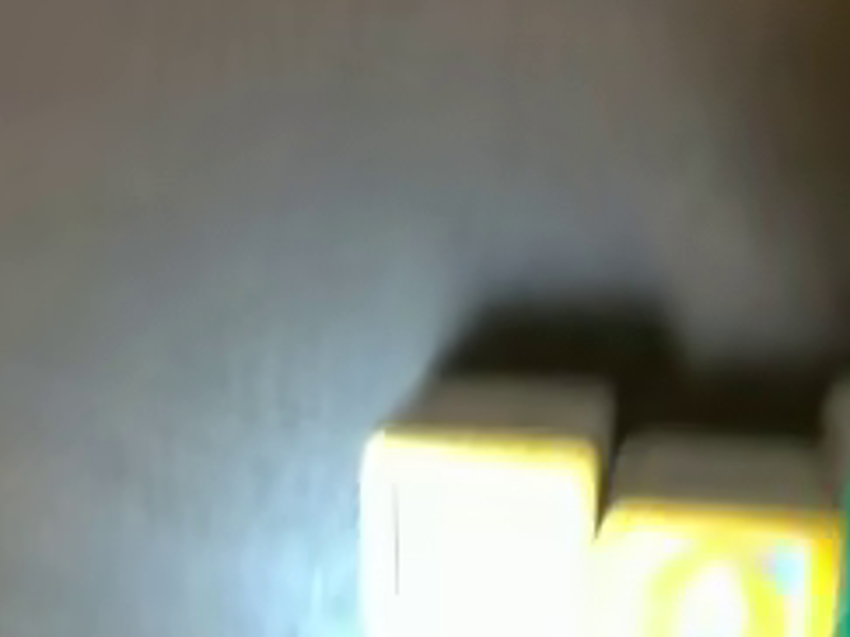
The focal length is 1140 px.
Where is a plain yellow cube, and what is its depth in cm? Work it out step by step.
Location: (477, 554)
Opposite edges: (362, 526), (592, 526)
Size in pixels = 592 - 362 = 230 px
True size ≈ 2.9 cm
Distance = focal length × true size / size in pixels = 1140 × 2.9 / 230 = 14.4 cm
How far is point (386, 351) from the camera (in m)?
0.168
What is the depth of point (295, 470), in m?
0.175
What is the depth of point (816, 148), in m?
0.151
